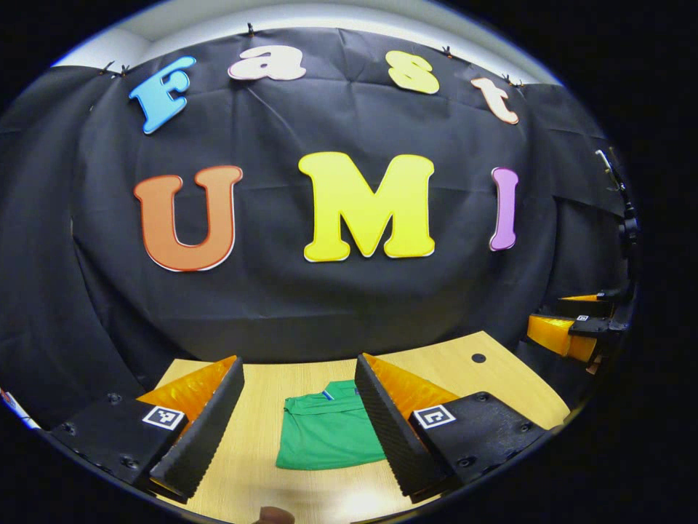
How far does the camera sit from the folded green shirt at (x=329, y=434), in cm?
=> 34.8 cm.
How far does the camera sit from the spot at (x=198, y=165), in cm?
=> 41.8 cm.
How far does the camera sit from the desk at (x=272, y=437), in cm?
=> 32.2 cm.
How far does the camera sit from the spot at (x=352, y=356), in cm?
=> 63.1 cm.
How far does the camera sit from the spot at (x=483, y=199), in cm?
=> 59.7 cm.
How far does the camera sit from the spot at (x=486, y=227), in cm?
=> 61.2 cm.
